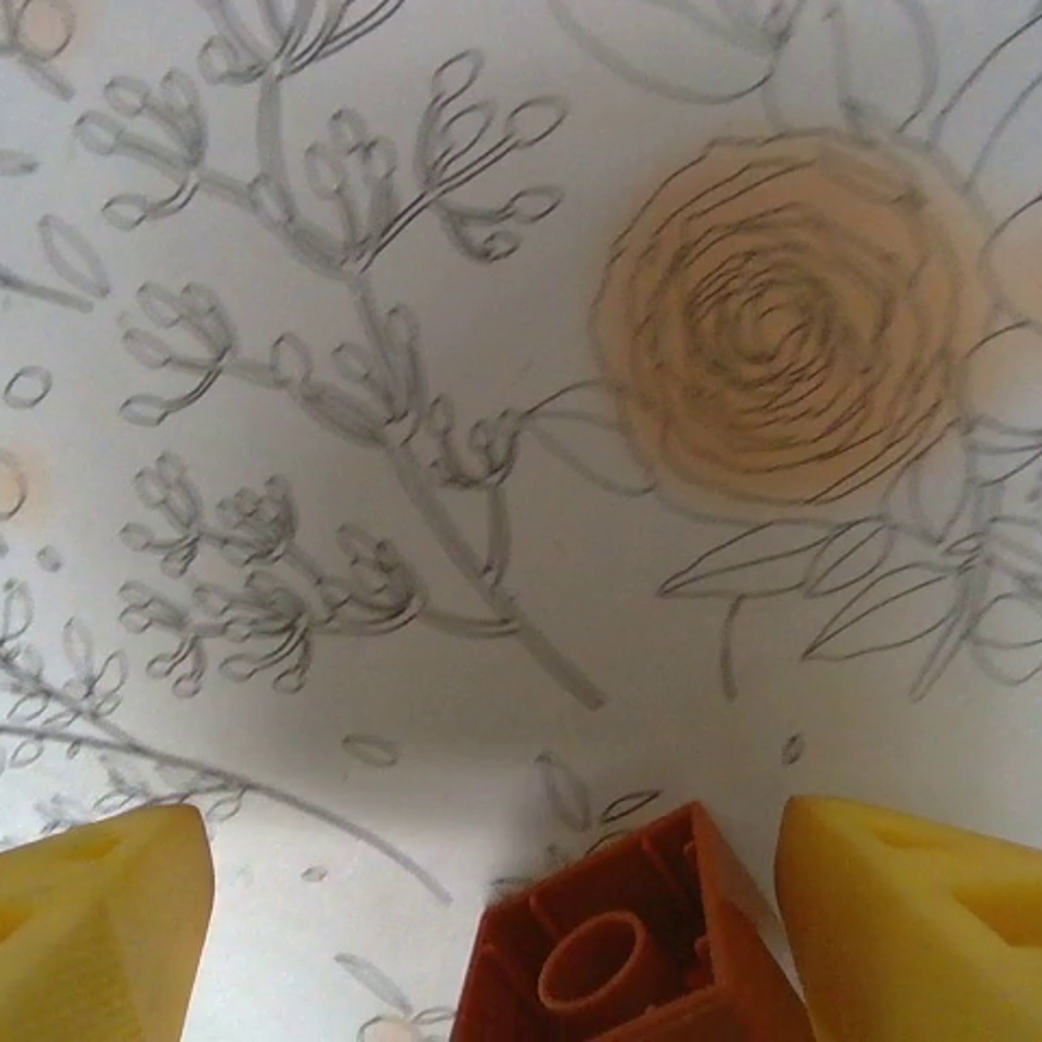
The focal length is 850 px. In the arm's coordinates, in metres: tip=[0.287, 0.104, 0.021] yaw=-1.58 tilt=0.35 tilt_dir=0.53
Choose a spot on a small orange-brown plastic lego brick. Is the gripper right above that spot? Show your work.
Small orange-brown plastic lego brick: at (634, 945)
Where the gripper would land: (508, 802)
Error right in the image ≈ 0.016 m
Error up in the image ≈ -0.009 m
Image right, in the arm's axes = (cos(yaw), sin(yaw)) = (cos(-1.58), sin(-1.58)) = (-0.009, -1.000)
Image up, in the arm's axes = (-sin(yaw), cos(yaw)) = (1.000, -0.009)
Move = error right × image right + error up × image up = 0.016 × (-0.009, -1.000) + (-0.009) × (1.000, -0.009) = (-0.009, -0.016) m
New position = tip + move = (0.287, 0.104) + (-0.009, -0.016) = (0.278, 0.088) m
Distance to move = √((-0.009)² + (-0.016)²) = 0.018 m
Lined up (within 0.02 m)? 0.018 < 0.02, so yes
